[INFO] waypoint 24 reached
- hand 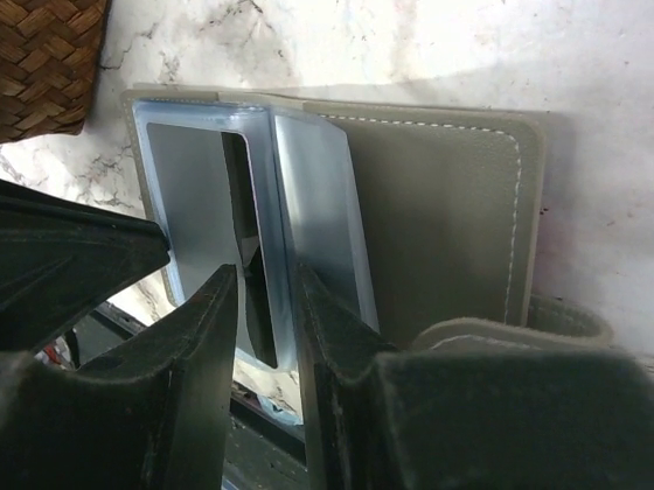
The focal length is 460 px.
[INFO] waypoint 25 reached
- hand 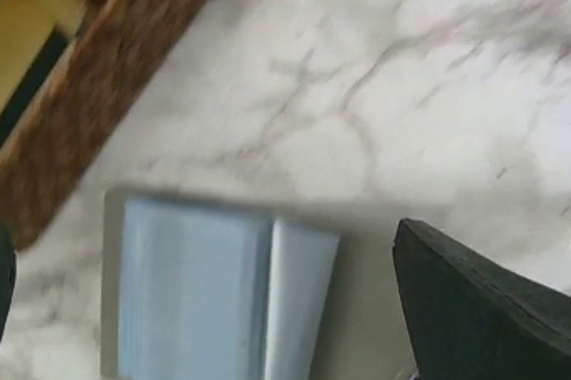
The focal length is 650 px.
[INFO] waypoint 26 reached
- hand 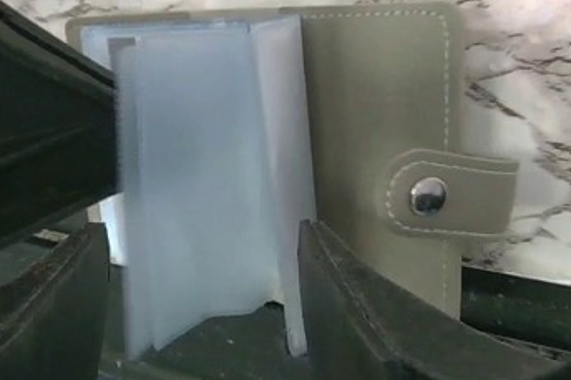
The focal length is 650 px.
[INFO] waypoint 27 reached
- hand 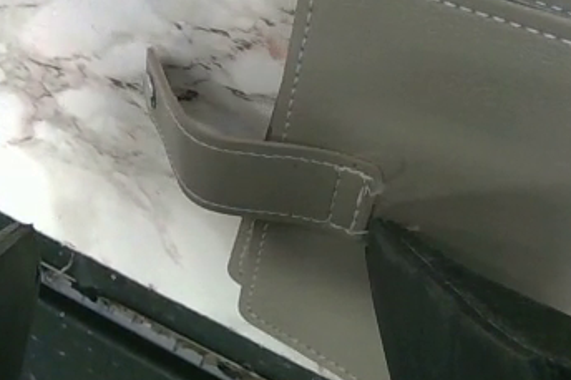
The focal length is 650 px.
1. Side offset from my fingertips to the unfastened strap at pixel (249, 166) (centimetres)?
Right 1.1 centimeters
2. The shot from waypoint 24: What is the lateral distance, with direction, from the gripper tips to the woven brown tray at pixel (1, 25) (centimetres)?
Left 9.3 centimeters
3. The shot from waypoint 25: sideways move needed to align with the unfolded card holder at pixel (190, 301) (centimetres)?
Left 1.2 centimeters
